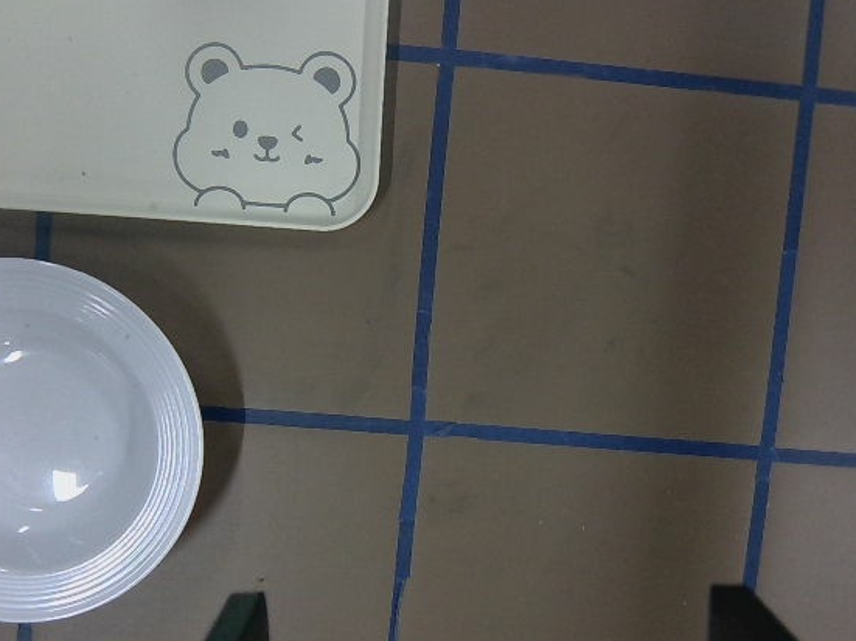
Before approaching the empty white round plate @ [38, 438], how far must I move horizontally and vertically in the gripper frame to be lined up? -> It's 26.3 cm left and 3.5 cm down.
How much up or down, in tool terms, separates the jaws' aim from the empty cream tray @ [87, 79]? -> Offset is 18.9 cm up.
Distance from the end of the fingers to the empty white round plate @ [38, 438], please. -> roughly 39.8 cm
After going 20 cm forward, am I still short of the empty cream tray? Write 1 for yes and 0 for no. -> 1
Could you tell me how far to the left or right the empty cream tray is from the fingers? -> Around 22.5 cm left.
